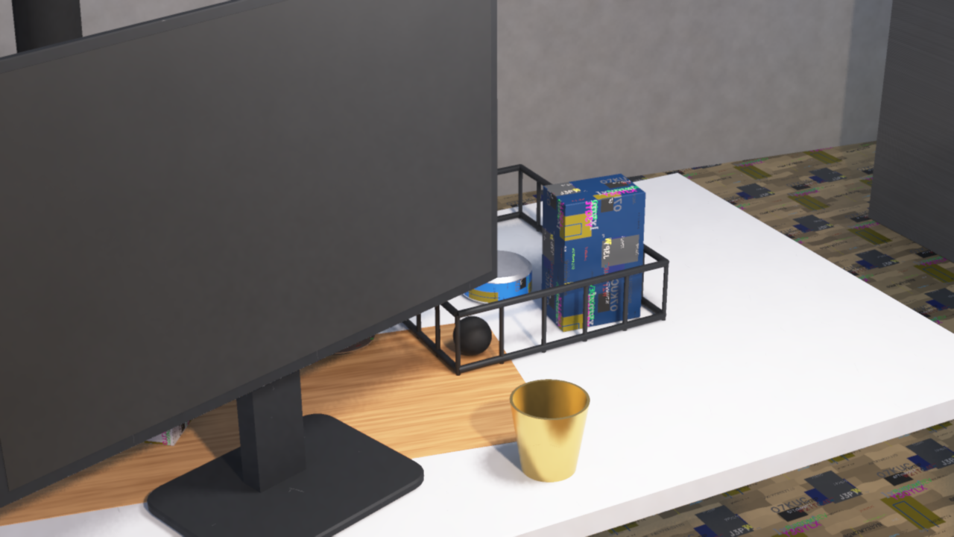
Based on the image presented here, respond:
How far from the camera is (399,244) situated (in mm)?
1411

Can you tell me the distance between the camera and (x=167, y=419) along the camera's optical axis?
126.7 cm

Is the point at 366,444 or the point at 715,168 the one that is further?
the point at 715,168

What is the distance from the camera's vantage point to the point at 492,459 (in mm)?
1458

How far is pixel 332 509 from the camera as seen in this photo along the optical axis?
136.5 cm

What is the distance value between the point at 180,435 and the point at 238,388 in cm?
21.1

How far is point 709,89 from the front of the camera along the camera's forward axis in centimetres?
436.3

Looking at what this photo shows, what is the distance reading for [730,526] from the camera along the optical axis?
9.238 feet

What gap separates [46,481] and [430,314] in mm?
624

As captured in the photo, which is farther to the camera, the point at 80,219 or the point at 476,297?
the point at 476,297

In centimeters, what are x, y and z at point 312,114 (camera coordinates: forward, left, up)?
(128.3, 14.0, 13.1)

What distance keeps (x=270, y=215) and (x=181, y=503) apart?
29.0 cm

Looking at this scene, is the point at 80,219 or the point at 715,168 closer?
the point at 80,219

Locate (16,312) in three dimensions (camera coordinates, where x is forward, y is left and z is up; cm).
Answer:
(112.6, 34.4, -3.3)

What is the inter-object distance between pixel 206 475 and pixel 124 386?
220 mm

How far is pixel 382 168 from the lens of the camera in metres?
1.364

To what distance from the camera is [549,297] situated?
1.710 meters
